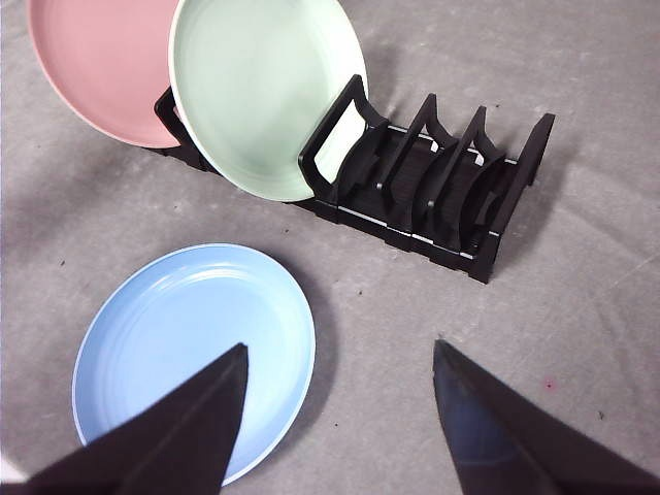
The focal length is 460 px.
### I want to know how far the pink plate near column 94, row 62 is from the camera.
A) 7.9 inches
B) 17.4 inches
B)

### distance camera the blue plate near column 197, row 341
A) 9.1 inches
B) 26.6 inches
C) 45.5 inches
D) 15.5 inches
D)

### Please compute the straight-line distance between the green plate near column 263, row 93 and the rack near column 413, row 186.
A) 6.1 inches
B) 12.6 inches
A)

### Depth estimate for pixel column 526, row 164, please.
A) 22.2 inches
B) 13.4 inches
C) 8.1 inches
B)

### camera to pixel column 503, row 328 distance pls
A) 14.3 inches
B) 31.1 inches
A)

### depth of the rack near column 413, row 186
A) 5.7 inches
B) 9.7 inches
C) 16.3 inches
C)

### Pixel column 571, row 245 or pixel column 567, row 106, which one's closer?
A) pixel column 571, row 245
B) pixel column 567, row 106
A)

